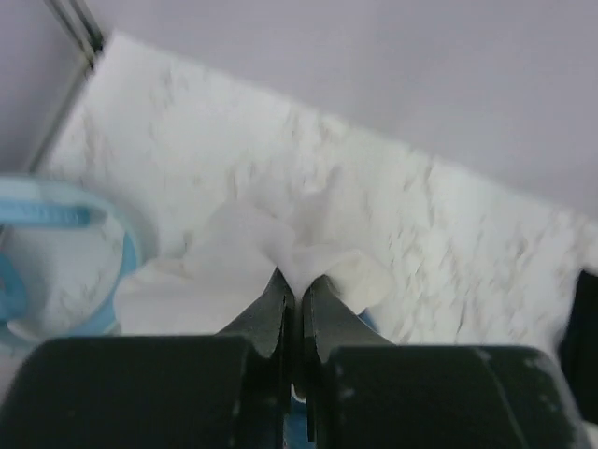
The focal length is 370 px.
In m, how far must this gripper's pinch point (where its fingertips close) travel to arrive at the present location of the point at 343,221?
0.36

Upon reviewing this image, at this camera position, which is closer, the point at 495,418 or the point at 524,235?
the point at 495,418

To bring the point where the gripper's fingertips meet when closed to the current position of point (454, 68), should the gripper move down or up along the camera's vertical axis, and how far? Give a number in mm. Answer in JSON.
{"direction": "up", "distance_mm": 178}

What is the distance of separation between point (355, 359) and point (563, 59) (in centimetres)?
39.4

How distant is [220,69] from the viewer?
19.94 inches

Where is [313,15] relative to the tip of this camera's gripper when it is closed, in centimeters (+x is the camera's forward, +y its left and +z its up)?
(21.0, -1.1, 22.7)

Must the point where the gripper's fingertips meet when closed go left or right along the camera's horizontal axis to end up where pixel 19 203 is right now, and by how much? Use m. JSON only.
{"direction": "left", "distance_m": 0.278}

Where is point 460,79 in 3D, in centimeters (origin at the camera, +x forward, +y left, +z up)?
(38.0, -16.3, 15.3)

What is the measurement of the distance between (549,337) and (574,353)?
33mm

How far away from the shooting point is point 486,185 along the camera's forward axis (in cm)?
55.3

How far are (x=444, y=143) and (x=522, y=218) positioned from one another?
18.0 cm

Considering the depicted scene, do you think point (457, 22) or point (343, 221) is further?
point (343, 221)

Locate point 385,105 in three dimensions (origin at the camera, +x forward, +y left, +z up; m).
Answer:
(0.464, -0.103, 0.153)

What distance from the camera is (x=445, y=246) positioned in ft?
1.72

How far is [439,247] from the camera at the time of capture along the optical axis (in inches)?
20.61

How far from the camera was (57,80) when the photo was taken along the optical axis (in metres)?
0.50

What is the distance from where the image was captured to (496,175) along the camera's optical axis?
539mm

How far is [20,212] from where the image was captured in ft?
1.17

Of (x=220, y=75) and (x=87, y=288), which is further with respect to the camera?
(x=220, y=75)

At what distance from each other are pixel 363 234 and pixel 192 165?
0.817 ft

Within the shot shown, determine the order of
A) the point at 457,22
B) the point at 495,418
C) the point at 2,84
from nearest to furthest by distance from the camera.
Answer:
1. the point at 495,418
2. the point at 457,22
3. the point at 2,84

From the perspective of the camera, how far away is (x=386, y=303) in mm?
497

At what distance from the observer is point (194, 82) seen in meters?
0.50

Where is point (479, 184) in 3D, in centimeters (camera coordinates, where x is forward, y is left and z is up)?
(55.1, -26.5, 6.2)

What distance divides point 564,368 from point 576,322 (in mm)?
69

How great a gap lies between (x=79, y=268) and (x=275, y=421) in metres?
0.46

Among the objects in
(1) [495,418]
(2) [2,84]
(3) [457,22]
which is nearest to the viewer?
(1) [495,418]
